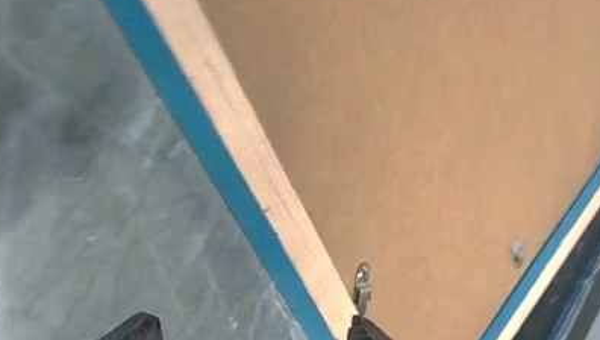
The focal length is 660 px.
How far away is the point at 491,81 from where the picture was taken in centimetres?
30.0

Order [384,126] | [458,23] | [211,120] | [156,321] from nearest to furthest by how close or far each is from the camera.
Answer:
[156,321] → [211,120] → [384,126] → [458,23]

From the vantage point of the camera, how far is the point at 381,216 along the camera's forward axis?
0.853ft

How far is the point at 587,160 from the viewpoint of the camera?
399 mm

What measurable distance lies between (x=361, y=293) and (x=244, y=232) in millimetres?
61

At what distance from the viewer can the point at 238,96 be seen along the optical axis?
0.620ft

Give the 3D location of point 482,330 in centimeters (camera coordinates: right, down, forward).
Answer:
(9.8, 8.6, 34.8)

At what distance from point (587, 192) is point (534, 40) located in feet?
0.424

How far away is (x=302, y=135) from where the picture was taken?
220 millimetres

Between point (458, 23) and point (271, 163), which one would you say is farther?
point (458, 23)

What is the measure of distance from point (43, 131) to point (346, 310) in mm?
134

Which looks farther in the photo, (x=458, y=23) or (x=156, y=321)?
(x=458, y=23)

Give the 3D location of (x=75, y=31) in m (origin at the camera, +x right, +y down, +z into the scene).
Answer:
(-0.058, -0.035, 0.172)

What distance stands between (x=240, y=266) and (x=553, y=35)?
8.09 inches

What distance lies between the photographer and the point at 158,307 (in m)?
0.207

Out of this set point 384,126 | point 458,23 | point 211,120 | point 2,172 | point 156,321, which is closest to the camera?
point 156,321

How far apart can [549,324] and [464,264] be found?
162 mm

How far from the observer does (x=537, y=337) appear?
1.411 ft

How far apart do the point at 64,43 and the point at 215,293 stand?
97mm

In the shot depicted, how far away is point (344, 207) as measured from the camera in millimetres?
243

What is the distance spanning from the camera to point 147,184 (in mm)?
196

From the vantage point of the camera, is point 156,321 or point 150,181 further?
point 150,181

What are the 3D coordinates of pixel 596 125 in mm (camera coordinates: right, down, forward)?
(175, -25, 397)
